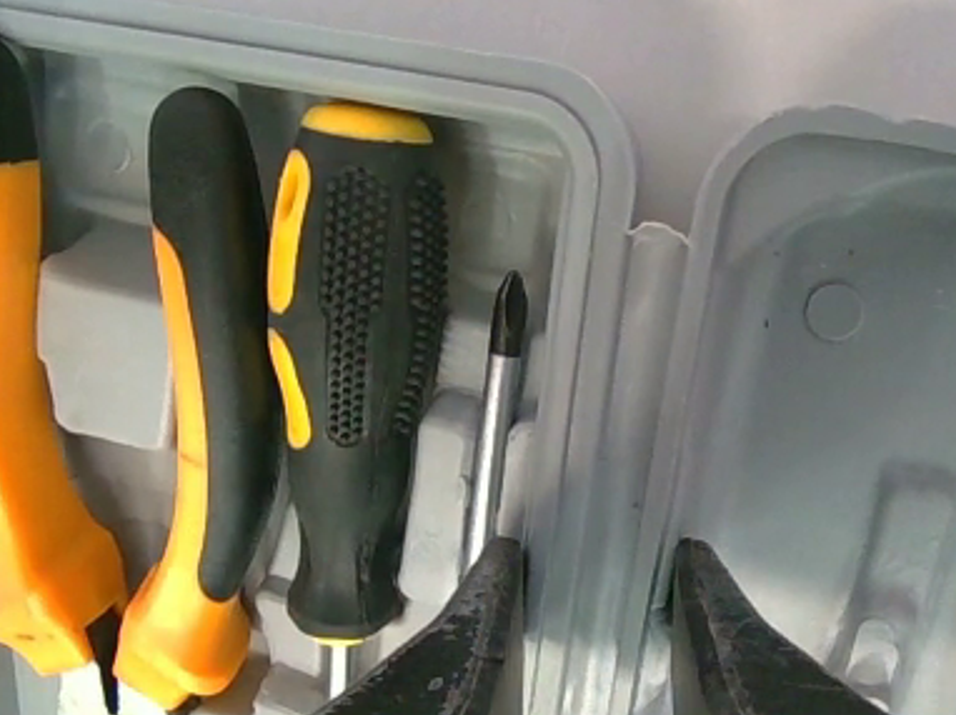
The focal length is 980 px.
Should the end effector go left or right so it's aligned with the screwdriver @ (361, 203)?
left
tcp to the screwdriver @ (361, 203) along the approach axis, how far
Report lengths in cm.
2.4
